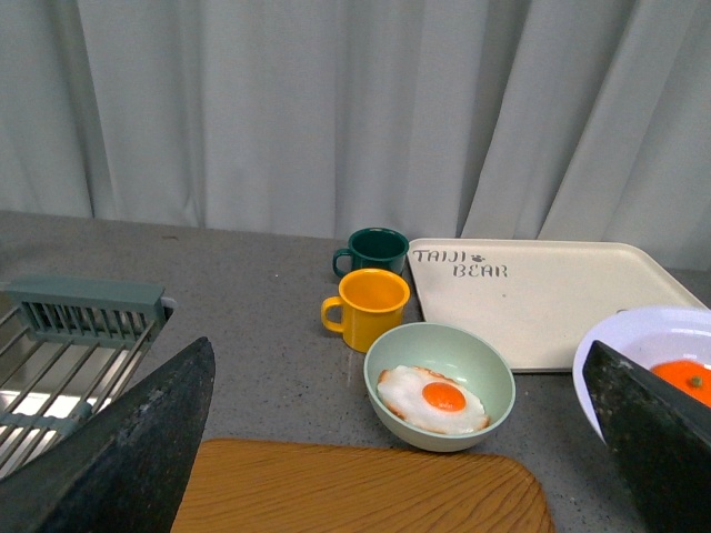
Pixel [118, 62] to pixel [692, 443], how far (cm)? Reply in plain English.
The distance of pixel [118, 62] from pixel [692, 443] is about 68.6 centimeters.
What's the z-distance of pixel [454, 343] from the camera (cm)? Reply in plain English.
The range from the camera to pixel [454, 343] is 44.8 centimeters.
how much behind pixel [611, 352] is pixel [309, 161]
In cm, please. Reply in plain English.
Along the optical axis, pixel [309, 161] is offset behind pixel [611, 352] by 54.4 centimeters.
Find the depth of pixel [169, 218]. In cm, please. Reply in plain English.
The camera is separated from pixel [169, 218] by 71.5 centimeters.
camera to pixel [139, 190] distance pls
In cm, please. Reply in plain English.
Measured from the camera, pixel [139, 190] is 68.6 centimeters away.
Is pixel [692, 443] farther from the camera than pixel [118, 62]? Answer yes or no.
no
Could you tell me how far apart pixel [611, 352] and pixel [309, 161] really are (cm)? Reply in plain English.
The distance of pixel [611, 352] from pixel [309, 161] is about 58.5 centimeters.
